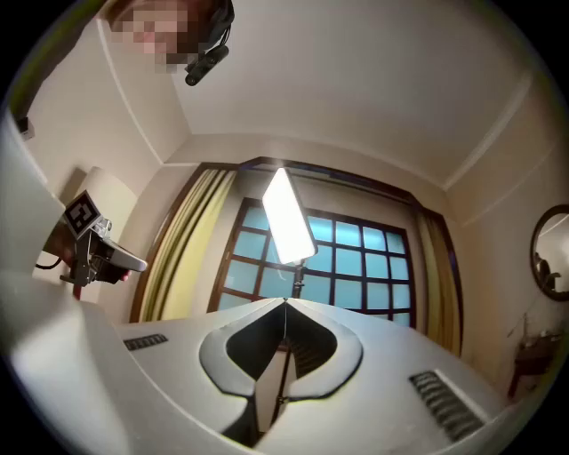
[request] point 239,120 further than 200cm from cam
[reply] nope
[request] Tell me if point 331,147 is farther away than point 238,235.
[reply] yep
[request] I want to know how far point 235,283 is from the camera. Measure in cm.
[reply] 97cm
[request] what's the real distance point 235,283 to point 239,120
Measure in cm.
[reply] 171cm
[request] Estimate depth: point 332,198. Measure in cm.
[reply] 138cm
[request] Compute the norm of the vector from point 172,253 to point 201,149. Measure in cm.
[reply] 152cm
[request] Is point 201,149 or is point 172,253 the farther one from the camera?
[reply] point 201,149
